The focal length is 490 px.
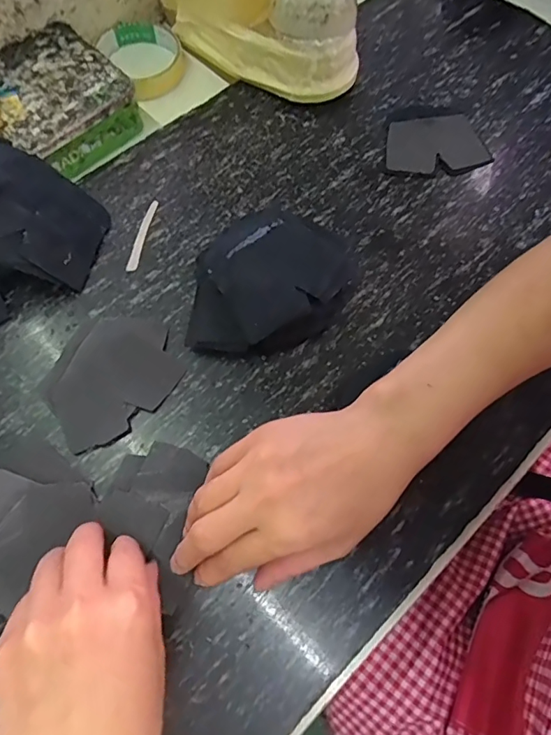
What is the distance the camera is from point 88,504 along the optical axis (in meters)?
0.314

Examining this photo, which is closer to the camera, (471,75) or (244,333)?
(244,333)

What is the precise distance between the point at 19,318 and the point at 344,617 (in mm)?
302

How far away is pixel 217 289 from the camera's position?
1.115 ft

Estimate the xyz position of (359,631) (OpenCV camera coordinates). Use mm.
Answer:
(50, 158, 293)

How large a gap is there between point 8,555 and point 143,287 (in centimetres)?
19.8

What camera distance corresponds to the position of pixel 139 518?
0.309m

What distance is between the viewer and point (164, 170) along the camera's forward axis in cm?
41.4

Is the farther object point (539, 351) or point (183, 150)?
point (183, 150)

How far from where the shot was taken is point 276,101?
44.0cm

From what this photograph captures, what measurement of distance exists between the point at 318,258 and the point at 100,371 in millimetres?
172

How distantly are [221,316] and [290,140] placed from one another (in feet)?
0.624

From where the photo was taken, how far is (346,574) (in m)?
0.304

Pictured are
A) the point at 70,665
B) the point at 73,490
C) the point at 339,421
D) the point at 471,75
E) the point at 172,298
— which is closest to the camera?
the point at 70,665

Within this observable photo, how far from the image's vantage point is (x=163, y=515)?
30.9 centimetres

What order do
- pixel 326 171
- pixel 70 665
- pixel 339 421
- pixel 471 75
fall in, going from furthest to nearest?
pixel 471 75, pixel 326 171, pixel 339 421, pixel 70 665

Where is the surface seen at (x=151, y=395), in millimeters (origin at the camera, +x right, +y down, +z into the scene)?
(-85, 19, 338)

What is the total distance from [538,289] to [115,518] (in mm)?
289

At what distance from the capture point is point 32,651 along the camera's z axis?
0.675 ft

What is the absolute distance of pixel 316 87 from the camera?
0.421m

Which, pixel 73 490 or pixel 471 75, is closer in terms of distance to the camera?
pixel 73 490

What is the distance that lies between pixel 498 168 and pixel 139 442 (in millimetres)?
371

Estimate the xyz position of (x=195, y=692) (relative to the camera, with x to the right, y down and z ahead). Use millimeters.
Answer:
(-45, 185, 280)
